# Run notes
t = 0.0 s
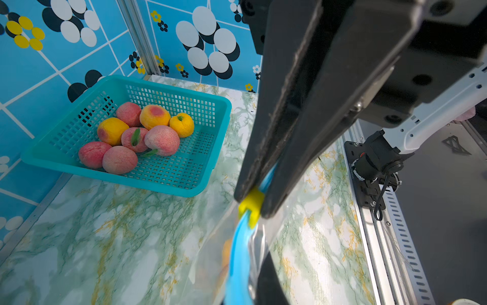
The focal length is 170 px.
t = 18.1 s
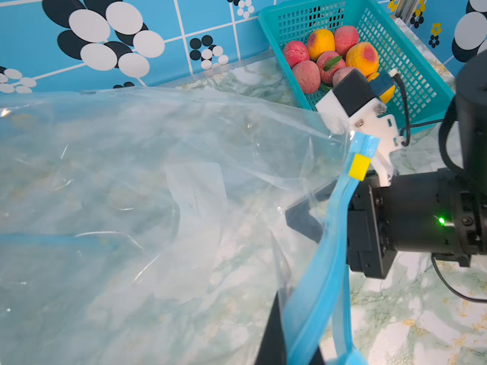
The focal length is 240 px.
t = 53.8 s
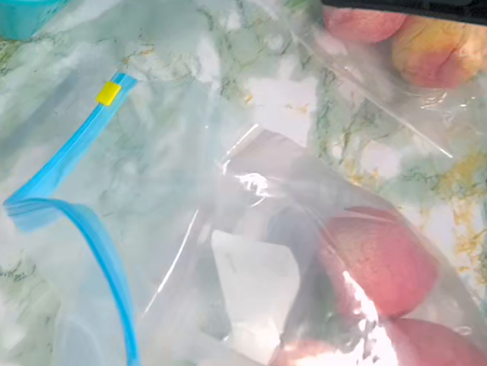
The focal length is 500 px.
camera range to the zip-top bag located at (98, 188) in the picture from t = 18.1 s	0.451 meters.
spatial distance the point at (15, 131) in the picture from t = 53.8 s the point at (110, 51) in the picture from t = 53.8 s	0.087 meters.
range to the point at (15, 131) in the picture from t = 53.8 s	0.283 meters.
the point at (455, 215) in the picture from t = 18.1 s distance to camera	0.128 meters.
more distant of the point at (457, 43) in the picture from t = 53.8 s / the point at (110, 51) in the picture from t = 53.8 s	The point at (457, 43) in the picture from t = 53.8 s.
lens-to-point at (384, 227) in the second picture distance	0.159 meters.
